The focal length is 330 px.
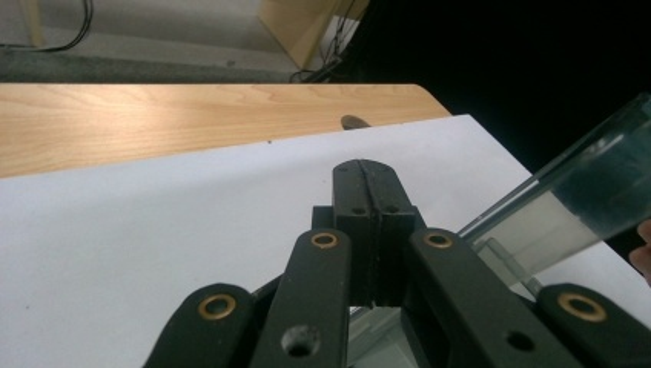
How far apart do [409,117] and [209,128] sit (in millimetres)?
300

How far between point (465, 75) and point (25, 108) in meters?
1.103

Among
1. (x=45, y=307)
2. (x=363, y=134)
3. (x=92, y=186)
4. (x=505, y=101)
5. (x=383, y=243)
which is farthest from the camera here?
(x=505, y=101)

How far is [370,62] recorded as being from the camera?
139.5 cm

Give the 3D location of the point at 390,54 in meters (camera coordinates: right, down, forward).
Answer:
(0.256, -0.510, 1.304)

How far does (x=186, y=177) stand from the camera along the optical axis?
22.1cm

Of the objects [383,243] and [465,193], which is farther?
[465,193]

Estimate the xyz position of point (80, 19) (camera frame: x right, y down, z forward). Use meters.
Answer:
(-0.998, -0.674, 1.348)

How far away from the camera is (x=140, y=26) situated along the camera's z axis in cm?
149.1

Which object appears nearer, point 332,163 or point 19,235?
point 19,235

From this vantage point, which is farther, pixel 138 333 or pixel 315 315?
pixel 138 333

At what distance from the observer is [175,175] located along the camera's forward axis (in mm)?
218

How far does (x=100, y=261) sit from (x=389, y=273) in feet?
0.505

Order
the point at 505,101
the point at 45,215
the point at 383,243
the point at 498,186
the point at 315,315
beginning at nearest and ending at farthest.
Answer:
the point at 315,315 < the point at 383,243 < the point at 45,215 < the point at 498,186 < the point at 505,101

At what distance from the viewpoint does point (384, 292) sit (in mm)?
83

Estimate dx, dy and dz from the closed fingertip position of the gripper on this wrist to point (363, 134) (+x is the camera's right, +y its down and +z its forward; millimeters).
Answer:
(31, -56, 246)

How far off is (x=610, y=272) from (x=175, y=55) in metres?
1.616

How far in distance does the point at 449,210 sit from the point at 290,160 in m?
0.171

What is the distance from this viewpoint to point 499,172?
44.8 centimetres

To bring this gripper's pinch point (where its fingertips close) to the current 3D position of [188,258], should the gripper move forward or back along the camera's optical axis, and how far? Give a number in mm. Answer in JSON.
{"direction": "forward", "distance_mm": 75}

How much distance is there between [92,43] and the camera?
1.293m

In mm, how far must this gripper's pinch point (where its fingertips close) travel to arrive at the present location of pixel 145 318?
123

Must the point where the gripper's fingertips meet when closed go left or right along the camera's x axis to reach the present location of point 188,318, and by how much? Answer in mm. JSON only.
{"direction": "left", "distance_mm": 32}

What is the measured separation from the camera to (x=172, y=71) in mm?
1395

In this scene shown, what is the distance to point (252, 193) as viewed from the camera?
0.236m

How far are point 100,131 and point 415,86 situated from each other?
18.84 inches

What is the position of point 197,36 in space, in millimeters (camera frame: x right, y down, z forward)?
(-632, -733, 1636)
